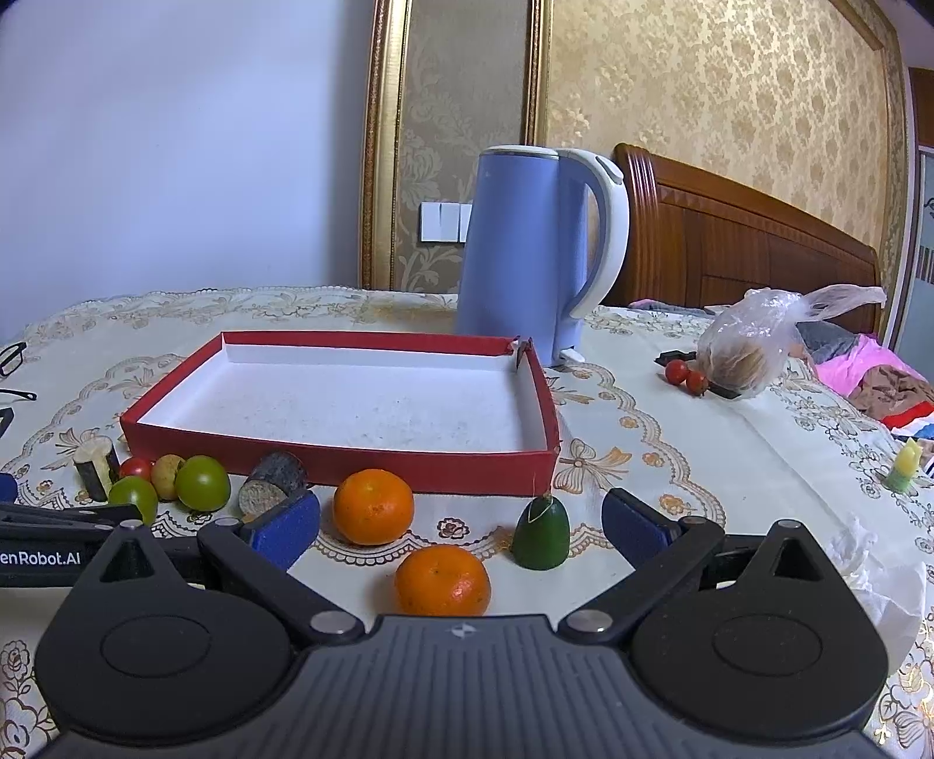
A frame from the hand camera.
Q: Would the small green pointed fruit @ (543, 531) need a longer hook than the cherry tomato @ (676, 370) to pull it in to the camera?
[A] no [B] yes
A: [A] no
Q: If you widened the canvas to add room next to the green tomato @ (202, 483) on the side away from the orange @ (439, 581), which edge would you extend, left or right?
[A] left [B] right
A: [A] left
Q: Compared with the green tomato @ (202, 483), which side edge of the frame is the small green pointed fruit @ (543, 531) closer to, right or left?
[A] left [B] right
A: [B] right
Q: Viewed upside down, would the orange @ (439, 581) look lower in the photo than the cherry tomato @ (676, 370)?
[A] no [B] yes
A: [A] no
Q: If you moved straight from the lens to each object at the same pace, which trip, to the green tomato @ (202, 483) or the cherry tomato @ (676, 370), would be quicker?
[A] the green tomato [B] the cherry tomato
A: [A] the green tomato
Q: Which way do you tap the cherry tomato @ (676, 370), left or right in this view, to open the gap between it and the orange @ (439, 581)?
[A] right [B] left
A: [A] right
